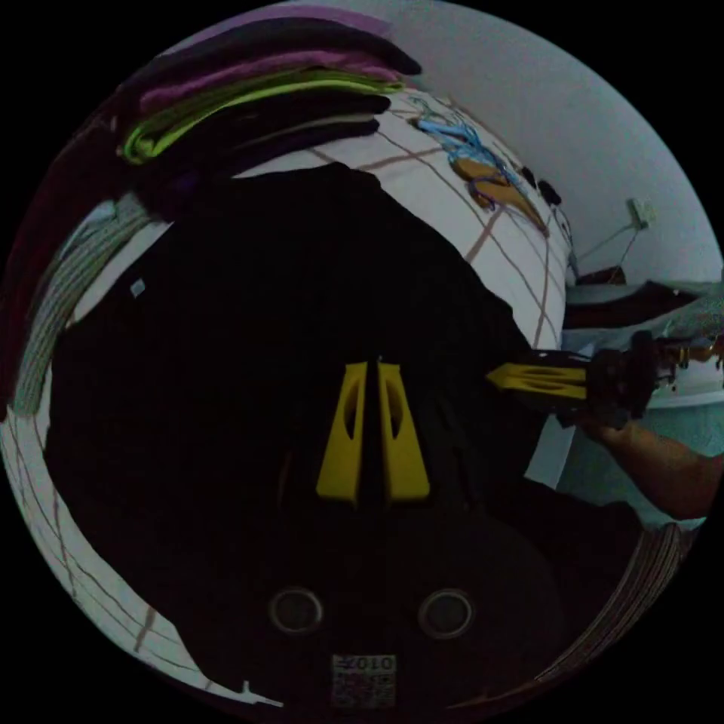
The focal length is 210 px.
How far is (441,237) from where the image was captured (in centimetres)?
25.3

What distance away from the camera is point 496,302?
0.931 feet

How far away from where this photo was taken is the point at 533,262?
1.361ft

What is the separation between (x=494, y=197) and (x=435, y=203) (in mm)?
251

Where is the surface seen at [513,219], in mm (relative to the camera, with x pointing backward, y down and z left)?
(-420, -425, -421)

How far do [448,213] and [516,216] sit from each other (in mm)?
376

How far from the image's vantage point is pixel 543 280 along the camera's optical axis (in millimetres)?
423

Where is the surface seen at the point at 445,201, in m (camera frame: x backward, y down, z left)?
(-0.306, -0.314, -0.149)

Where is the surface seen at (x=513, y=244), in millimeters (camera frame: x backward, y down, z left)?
(-384, -302, -357)

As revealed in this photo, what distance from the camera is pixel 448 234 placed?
0.292m

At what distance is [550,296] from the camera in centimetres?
42.7

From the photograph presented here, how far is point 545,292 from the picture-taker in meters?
0.417

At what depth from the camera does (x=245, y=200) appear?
0.173m

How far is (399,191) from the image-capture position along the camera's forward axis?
268 mm
